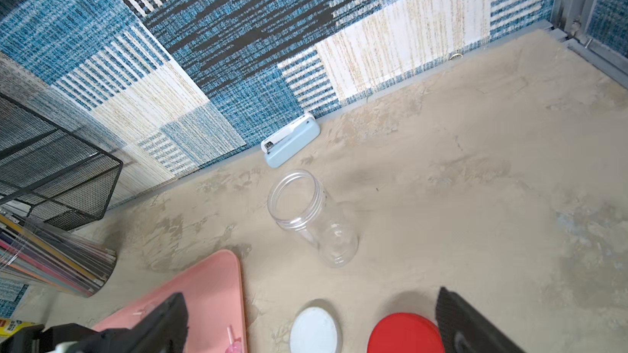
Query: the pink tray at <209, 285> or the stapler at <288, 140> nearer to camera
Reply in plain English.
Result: The pink tray, it seems.
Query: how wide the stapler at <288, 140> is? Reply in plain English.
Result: Somewhere near 5.1 cm.
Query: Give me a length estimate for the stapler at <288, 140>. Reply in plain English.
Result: It comes to about 10.3 cm.
